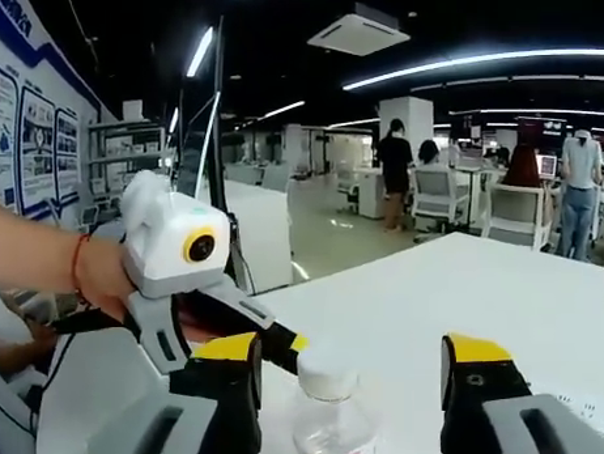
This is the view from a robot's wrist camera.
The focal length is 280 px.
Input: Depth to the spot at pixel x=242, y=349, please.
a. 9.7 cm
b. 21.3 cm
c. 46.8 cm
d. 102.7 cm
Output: a. 9.7 cm
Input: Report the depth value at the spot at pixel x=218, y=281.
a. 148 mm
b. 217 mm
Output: b. 217 mm
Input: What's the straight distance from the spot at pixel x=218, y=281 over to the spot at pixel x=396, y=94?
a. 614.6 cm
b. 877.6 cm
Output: a. 614.6 cm
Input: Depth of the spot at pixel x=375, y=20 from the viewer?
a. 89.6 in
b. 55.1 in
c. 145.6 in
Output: a. 89.6 in
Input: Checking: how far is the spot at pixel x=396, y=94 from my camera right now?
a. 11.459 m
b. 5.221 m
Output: b. 5.221 m
